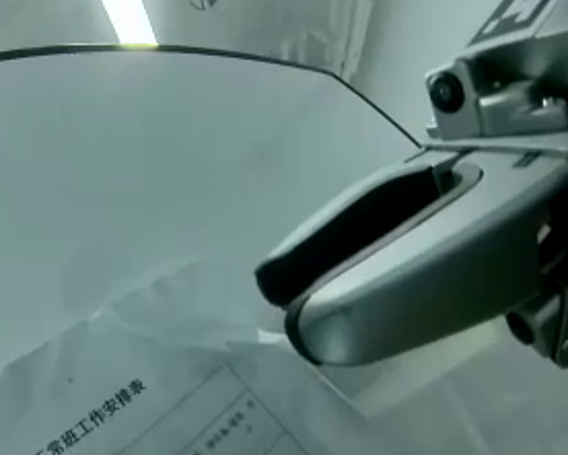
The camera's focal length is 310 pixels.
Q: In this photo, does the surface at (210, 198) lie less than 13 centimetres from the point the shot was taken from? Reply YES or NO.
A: NO
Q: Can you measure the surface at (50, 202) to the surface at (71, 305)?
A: Just about 7.3 centimetres.
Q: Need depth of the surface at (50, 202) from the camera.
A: Maybe 15.0 centimetres.
